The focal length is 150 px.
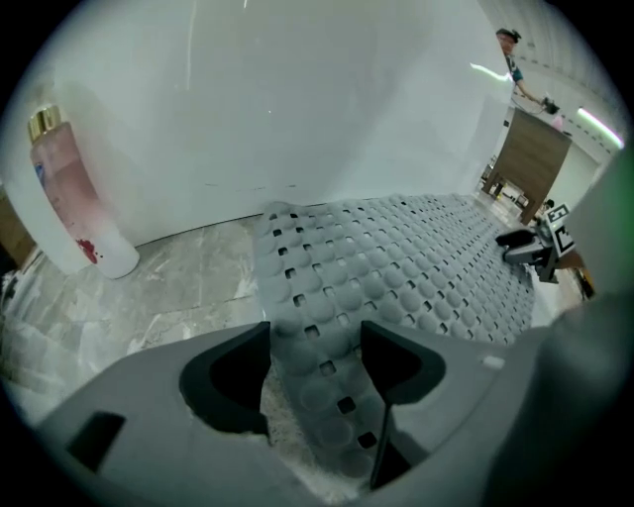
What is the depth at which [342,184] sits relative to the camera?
21.3 centimetres

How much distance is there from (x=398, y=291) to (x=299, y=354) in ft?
0.308

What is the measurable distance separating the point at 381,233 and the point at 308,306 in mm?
105

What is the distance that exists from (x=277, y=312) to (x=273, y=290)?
0.018m

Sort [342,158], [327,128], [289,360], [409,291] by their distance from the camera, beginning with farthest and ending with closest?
1. [342,158]
2. [327,128]
3. [409,291]
4. [289,360]

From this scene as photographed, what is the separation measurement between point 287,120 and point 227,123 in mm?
61

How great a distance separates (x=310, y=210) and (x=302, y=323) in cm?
11.8

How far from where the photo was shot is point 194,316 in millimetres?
97

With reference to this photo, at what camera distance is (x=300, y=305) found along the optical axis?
0.106 meters

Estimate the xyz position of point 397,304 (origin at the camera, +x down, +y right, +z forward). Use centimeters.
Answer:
(4.4, 6.6, 11.1)

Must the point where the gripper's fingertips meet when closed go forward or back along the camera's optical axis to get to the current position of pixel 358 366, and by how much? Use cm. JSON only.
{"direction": "back", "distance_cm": 2.5}

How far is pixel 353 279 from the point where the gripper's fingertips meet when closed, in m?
0.038

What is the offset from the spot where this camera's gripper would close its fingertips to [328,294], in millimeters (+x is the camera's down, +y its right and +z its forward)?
(-20, 0, 2)

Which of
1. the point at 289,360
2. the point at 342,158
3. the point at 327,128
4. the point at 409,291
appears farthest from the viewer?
the point at 342,158

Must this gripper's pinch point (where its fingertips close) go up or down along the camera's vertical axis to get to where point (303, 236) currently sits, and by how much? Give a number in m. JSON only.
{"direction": "up", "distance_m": 0.067}

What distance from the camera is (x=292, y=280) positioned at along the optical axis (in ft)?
0.374

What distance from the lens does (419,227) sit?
16.4 centimetres

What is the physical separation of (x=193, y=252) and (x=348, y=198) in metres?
0.229

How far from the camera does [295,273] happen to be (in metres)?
0.118

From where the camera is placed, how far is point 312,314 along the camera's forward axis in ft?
0.338

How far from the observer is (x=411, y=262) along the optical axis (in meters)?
0.133

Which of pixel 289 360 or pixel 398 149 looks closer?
pixel 289 360

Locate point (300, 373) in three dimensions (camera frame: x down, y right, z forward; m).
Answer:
(0.082, -0.012, 0.082)

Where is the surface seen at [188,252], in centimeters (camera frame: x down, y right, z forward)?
(0.1, -14.7, 13.9)

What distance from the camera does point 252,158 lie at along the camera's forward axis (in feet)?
0.457

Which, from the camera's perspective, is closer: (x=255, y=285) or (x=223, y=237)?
(x=255, y=285)

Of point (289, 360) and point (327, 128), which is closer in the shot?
point (289, 360)
